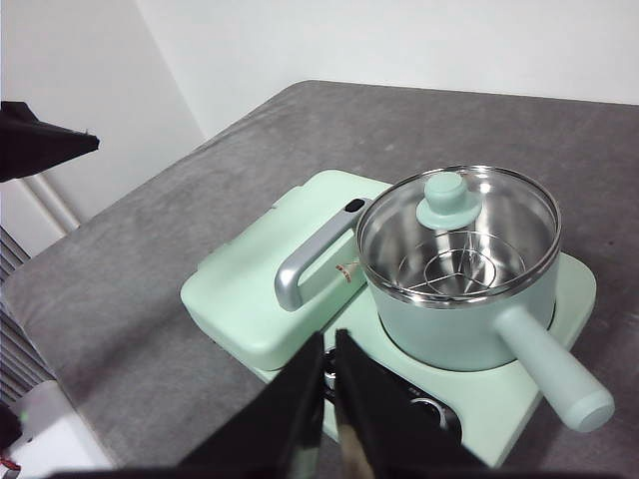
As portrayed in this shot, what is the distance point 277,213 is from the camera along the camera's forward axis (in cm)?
54.7

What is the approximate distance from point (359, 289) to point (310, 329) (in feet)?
0.234

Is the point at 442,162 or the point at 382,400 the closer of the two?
the point at 382,400

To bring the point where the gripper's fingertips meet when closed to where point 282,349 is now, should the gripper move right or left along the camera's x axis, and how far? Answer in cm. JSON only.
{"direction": "left", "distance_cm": 4.2}

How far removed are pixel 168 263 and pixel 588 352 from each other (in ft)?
1.820

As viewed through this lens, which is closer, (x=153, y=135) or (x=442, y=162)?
(x=442, y=162)

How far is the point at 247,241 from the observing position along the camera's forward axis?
519mm

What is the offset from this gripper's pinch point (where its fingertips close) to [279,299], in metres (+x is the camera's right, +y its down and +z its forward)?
(-0.046, 0.028, 0.295)

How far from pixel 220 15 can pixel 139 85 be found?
431 millimetres

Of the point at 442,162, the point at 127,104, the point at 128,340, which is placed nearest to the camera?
the point at 128,340

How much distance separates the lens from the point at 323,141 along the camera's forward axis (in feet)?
2.777

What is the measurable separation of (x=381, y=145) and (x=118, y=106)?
3.398 ft

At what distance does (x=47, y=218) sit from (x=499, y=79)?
1.330 metres

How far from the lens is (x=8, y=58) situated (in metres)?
1.194

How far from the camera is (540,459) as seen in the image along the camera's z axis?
35.0 cm

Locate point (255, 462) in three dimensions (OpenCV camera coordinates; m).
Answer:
(-0.011, 0.033, 0.067)

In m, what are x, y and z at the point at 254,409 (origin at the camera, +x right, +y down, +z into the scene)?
(-0.013, 0.031, 0.082)

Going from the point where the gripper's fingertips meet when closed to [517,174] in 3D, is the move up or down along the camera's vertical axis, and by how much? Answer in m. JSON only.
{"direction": "up", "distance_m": 0.083}

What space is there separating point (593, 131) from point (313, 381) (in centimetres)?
68.6

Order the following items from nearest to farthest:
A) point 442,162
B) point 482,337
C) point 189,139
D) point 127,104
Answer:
point 482,337
point 442,162
point 127,104
point 189,139

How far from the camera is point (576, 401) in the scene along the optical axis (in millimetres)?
259

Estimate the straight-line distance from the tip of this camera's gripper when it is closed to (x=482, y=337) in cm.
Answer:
23.9

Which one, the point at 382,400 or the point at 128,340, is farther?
the point at 128,340

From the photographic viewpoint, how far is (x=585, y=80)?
688 millimetres

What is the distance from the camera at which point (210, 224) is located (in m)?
0.738

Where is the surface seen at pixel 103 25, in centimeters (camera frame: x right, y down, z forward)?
(-65.8, -62.5, 132.6)

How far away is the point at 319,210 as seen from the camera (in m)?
0.523
